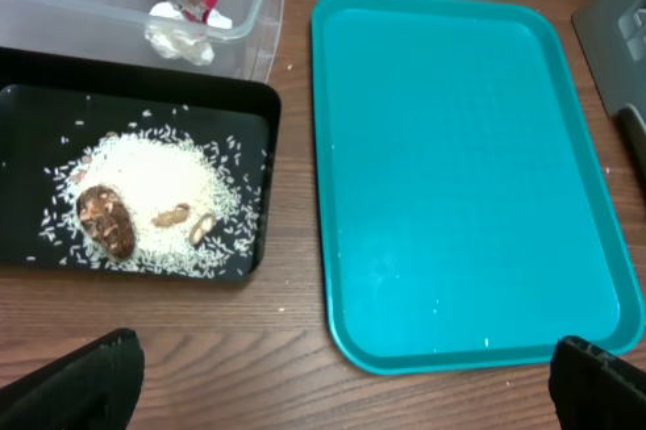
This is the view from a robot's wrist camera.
I need the distance from the fingertips to the black tray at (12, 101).
=> 43.8 cm
